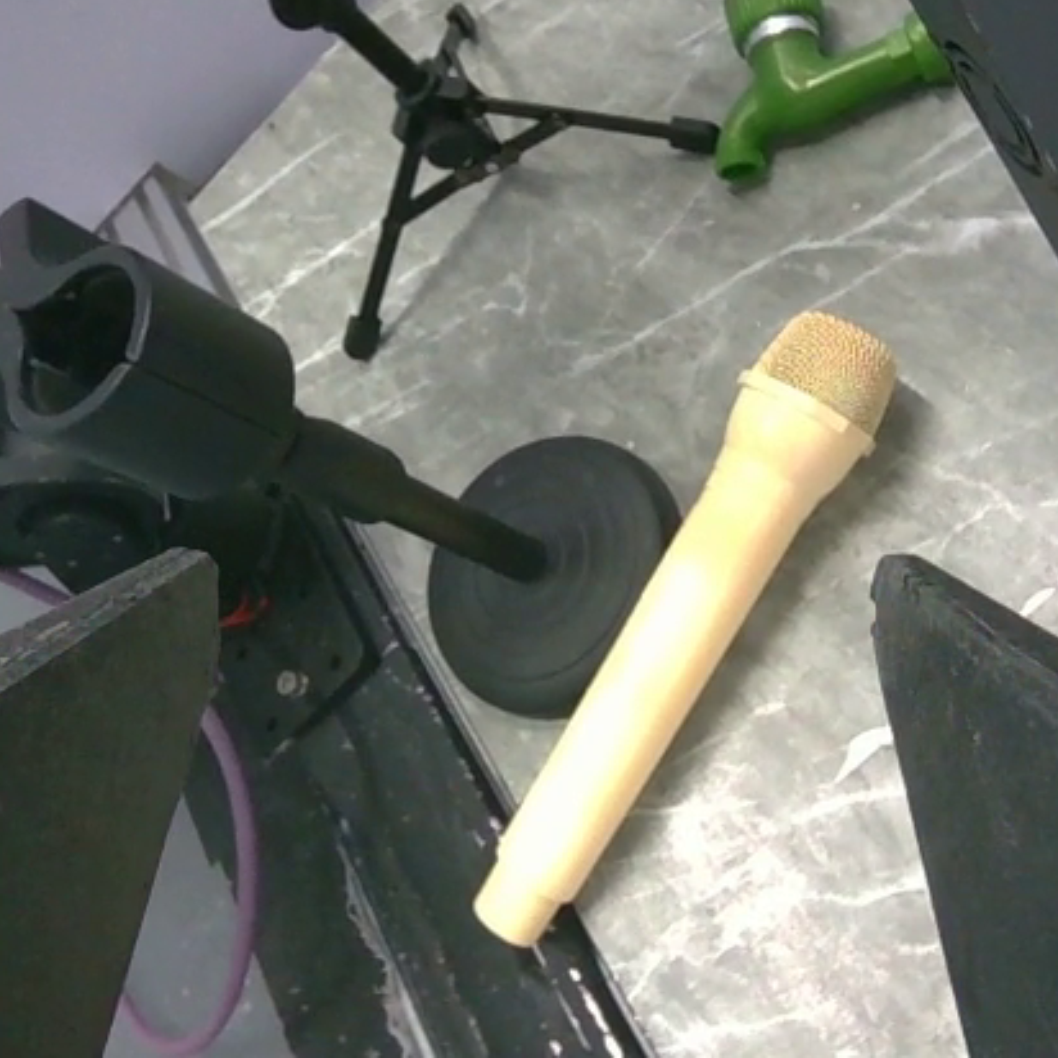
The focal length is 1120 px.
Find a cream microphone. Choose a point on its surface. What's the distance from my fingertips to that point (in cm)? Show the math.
Where the fingertips would meet: at (539, 577), depth: about 14.9 cm
Cream microphone: at (684, 609), depth: about 36.6 cm
Forward = object depth - fingertip depth = 36.6 - 14.9 = 21.7 cm
Right of the fingertips: about 3.9 cm
Down from the fingertips: about 3.8 cm
Total distance = sqrt(forward^2 + right^2 + down^2) = sqrt(21.7^2 + 3.9^2 + 3.8^2) = 22.4 cm
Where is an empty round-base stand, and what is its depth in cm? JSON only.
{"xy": [550, 571], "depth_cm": 41.8}
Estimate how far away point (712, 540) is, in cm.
36.6
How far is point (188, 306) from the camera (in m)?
0.23
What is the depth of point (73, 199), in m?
0.68
